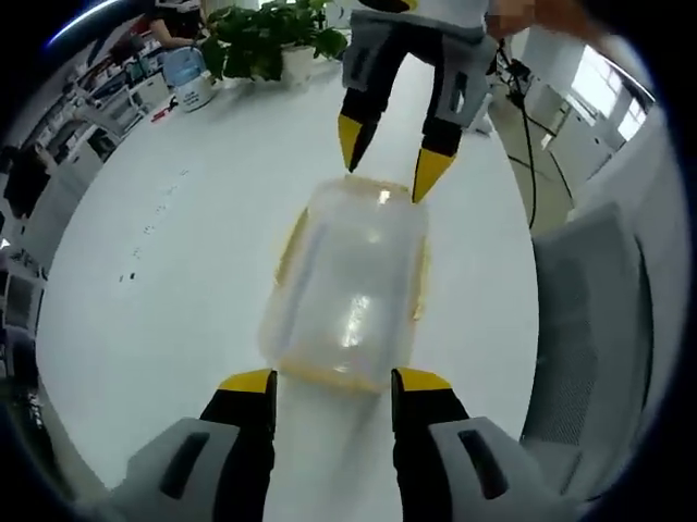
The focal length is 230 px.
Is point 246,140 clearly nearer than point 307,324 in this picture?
No

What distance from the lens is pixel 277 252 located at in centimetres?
26.0

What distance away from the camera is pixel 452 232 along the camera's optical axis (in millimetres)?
270

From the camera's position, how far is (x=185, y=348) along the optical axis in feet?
0.695

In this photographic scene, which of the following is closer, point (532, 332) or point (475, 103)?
point (475, 103)

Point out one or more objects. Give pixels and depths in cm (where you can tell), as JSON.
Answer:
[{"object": "white table", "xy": [163, 250], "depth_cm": 26.5}, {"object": "clear plastic container", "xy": [350, 288]}, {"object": "potted plant", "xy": [271, 38]}, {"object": "grey chair", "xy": [594, 315]}, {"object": "black cable", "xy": [528, 143]}]

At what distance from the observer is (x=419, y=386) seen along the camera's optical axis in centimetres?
8.3

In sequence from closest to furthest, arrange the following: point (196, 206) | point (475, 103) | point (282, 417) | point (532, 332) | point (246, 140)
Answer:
point (475, 103) < point (282, 417) < point (532, 332) < point (196, 206) < point (246, 140)

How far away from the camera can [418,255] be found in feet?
0.843

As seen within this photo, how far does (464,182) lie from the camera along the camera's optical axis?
0.307 meters

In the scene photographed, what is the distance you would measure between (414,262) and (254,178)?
0.833ft

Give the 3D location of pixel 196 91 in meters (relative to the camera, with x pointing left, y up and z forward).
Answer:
(0.412, 0.482, 0.407)

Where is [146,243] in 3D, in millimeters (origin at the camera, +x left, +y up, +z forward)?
(321, 33, 272)

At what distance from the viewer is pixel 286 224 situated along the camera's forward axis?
0.275 meters

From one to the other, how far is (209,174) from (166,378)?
32.0 cm

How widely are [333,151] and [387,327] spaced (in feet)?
0.881

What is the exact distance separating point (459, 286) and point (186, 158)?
520mm

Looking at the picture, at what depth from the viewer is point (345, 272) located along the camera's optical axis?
0.817ft
